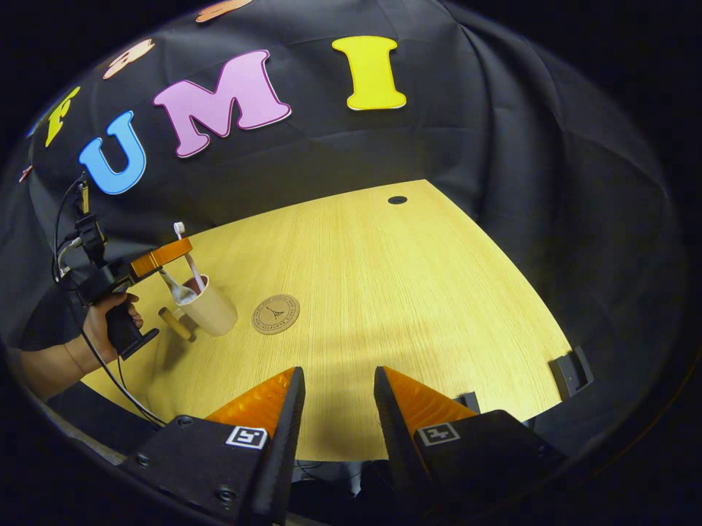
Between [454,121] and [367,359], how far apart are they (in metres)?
0.768

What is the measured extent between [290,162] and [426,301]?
593 mm

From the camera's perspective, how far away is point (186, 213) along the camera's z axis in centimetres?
68.6

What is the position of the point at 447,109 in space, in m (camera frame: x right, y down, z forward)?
(0.306, -0.532, 0.531)

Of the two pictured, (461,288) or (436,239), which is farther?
(436,239)

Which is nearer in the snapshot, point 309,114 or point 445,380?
point 445,380

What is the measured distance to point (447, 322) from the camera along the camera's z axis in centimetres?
31.0

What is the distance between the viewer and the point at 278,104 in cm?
48.8

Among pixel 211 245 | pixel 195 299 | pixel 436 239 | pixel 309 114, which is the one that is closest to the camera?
pixel 195 299

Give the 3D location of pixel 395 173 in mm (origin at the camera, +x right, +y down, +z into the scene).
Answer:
(150, -336, 720)

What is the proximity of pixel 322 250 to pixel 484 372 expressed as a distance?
0.417m

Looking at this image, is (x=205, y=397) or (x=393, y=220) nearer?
(x=205, y=397)

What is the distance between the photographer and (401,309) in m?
0.349

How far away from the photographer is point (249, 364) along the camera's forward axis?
307mm

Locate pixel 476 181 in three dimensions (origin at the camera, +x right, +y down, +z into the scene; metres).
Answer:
(0.441, -0.322, 0.694)

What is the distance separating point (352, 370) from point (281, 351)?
116 mm

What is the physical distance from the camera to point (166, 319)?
306 millimetres

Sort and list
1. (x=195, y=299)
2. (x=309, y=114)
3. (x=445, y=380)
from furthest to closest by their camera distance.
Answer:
(x=309, y=114), (x=195, y=299), (x=445, y=380)

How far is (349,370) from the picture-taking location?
27.9 centimetres

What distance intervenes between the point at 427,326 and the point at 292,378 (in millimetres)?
238

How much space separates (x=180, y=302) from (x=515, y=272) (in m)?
0.579

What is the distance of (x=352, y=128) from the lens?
58.9cm

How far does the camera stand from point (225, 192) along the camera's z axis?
2.210ft
